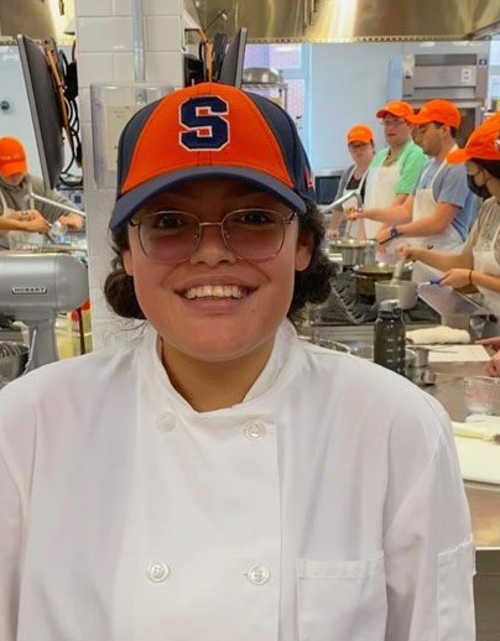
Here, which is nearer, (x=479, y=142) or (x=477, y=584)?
(x=477, y=584)

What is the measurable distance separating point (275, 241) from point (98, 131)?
1441 mm

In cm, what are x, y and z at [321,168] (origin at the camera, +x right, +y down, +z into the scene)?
(66, -142, 863)

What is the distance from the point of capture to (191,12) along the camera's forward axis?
2.73 m

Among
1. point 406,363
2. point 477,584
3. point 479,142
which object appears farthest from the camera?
point 479,142

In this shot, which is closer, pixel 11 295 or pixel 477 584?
pixel 477 584

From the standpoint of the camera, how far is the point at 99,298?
2.38m

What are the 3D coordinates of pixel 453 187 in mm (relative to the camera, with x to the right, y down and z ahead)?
(1054, -688, 4781)

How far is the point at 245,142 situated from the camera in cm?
91

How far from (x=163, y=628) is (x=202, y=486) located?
145 mm

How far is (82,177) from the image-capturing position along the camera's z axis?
2396 mm

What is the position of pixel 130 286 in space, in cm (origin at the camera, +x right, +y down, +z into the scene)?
(-14, -4, 111)

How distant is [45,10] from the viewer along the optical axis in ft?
14.8

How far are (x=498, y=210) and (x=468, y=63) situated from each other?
413cm

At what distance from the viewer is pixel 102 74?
2285 mm

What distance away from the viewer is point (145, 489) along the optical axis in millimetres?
966

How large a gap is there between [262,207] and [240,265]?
0.06 metres

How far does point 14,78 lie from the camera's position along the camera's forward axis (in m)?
8.16

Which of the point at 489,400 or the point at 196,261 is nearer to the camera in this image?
the point at 196,261

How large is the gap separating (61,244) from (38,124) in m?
2.10

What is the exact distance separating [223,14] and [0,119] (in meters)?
4.44

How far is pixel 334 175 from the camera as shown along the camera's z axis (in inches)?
319

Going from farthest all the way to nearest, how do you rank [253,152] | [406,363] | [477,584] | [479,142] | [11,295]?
[479,142] → [406,363] → [11,295] → [477,584] → [253,152]
